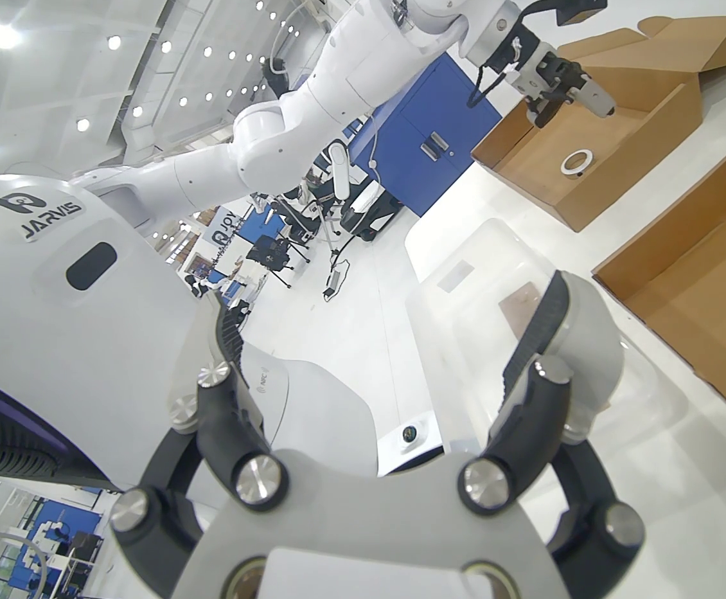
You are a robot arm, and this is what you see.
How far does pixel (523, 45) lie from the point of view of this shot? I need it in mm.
315 mm
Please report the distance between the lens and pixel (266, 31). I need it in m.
5.234 m
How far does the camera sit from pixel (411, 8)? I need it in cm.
31.3 cm
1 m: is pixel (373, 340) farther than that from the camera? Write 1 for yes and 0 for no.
1
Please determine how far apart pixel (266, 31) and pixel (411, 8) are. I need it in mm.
7091 mm
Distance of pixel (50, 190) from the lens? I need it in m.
0.276 m
